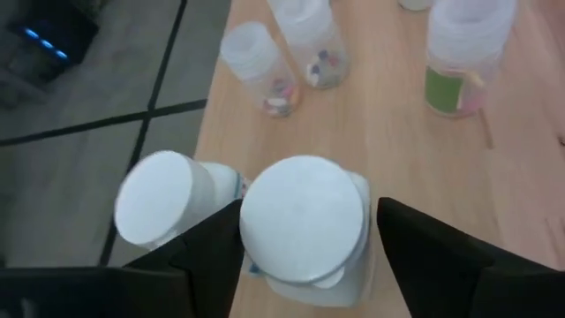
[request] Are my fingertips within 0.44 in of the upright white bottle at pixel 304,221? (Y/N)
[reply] N
